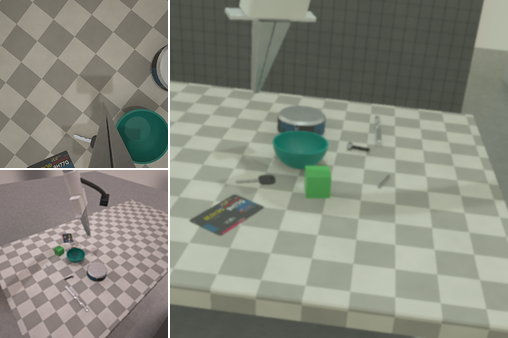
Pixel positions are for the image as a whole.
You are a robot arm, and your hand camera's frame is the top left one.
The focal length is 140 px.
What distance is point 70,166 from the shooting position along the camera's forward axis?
0.272 meters

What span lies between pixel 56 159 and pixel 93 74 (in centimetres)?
17.4

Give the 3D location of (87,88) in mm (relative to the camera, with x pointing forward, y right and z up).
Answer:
(262, 7, -8)

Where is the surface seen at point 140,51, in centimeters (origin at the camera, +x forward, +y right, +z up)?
(24.3, 10.0, 5.8)

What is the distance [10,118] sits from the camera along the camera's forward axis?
0.944ft

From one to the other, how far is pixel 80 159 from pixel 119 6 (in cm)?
28.5

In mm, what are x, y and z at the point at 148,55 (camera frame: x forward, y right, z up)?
(242, 114, 50)

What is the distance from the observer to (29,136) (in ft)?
0.929

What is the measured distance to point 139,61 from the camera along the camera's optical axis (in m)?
0.244

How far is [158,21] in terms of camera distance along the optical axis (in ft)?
0.775

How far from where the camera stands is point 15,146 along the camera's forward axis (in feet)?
0.947

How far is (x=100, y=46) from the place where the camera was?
25.4 cm

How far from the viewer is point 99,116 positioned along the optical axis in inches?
10.25

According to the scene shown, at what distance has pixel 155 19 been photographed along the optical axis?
0.778ft
